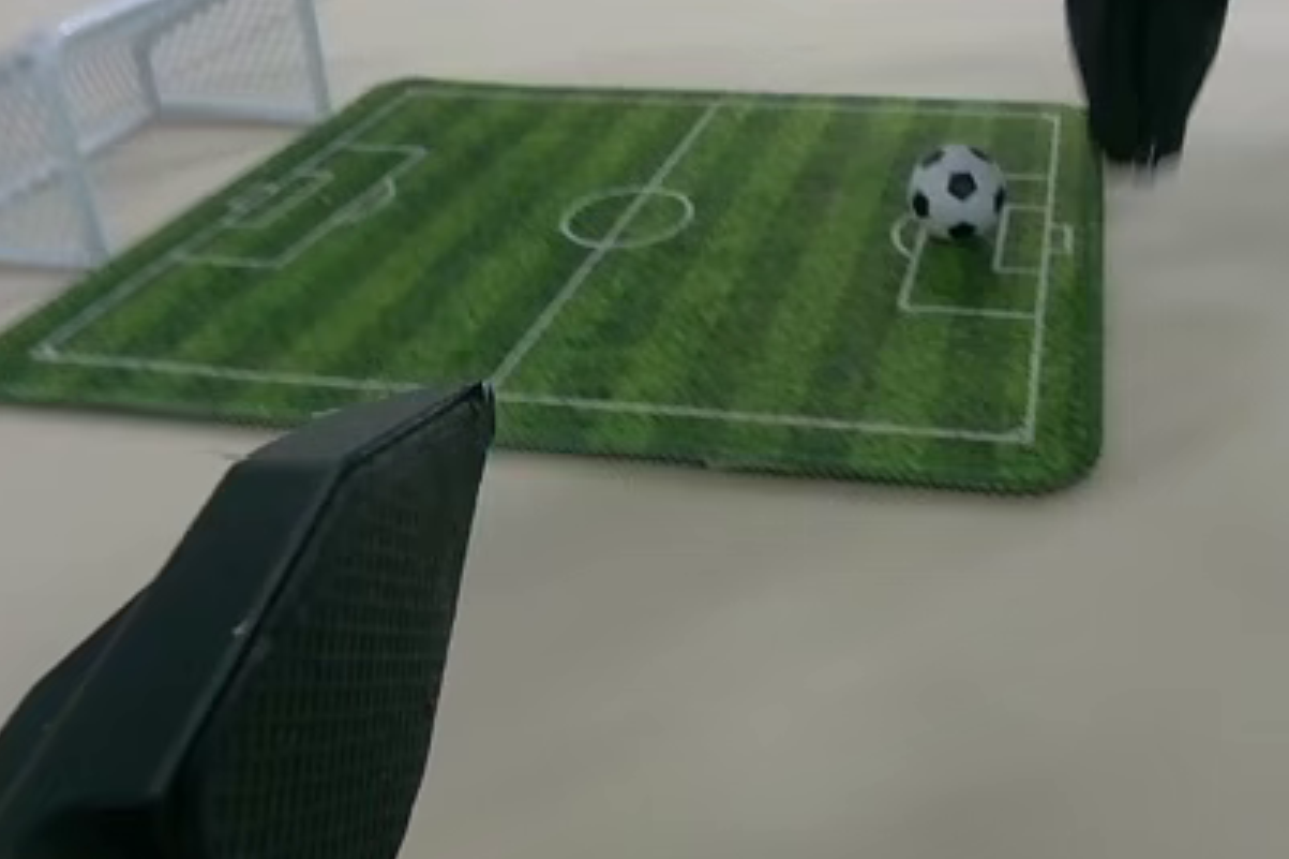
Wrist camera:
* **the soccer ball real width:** 22 mm.
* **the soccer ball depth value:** 301 mm.
